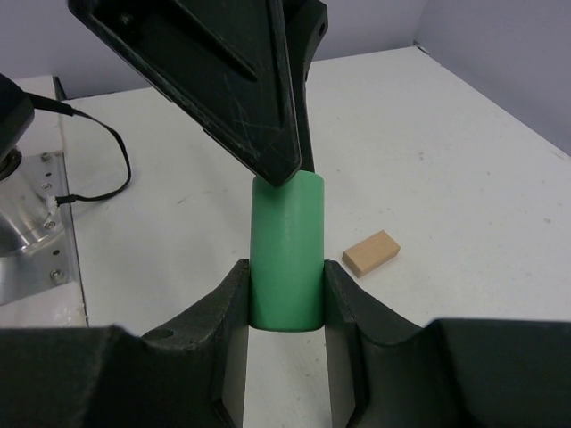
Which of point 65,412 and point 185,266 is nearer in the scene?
point 65,412

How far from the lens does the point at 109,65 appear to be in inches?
22.57

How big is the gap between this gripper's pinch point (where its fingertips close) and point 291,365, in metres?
0.194

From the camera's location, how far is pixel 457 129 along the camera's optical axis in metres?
0.603

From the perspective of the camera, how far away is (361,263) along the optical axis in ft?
1.233

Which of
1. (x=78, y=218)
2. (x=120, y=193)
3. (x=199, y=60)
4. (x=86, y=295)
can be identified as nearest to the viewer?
(x=199, y=60)

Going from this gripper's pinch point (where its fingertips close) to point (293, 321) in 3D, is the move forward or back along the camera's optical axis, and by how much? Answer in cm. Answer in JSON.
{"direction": "back", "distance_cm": 2.0}

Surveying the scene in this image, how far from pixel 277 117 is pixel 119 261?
1.005 ft

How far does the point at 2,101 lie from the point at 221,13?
10.53 inches

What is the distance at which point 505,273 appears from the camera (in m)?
0.400

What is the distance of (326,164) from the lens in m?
0.508

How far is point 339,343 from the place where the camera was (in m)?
0.089

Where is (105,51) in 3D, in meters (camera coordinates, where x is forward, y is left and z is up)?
(0.556, 0.300, 0.270)

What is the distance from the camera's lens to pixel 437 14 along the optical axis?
2.380 ft

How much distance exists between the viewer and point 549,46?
562mm

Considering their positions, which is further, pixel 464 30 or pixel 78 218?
pixel 464 30

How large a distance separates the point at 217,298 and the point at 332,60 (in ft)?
2.456

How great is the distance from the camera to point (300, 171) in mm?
141

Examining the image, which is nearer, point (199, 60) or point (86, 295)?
point (199, 60)

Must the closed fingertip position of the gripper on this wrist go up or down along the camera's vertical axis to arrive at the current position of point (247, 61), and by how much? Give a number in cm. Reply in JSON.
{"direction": "up", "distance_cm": 7.2}

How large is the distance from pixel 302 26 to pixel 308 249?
9.6 cm

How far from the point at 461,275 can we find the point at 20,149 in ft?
1.860

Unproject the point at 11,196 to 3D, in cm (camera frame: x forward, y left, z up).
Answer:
(31.3, 25.4, 2.1)

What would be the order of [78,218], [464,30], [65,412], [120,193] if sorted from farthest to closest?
[464,30], [120,193], [78,218], [65,412]

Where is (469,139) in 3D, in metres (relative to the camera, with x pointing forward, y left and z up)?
(0.586, -0.298, 0.135)

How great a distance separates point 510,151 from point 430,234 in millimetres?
270

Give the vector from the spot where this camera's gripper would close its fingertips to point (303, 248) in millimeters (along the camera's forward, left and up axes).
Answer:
(-14, -6, 7)
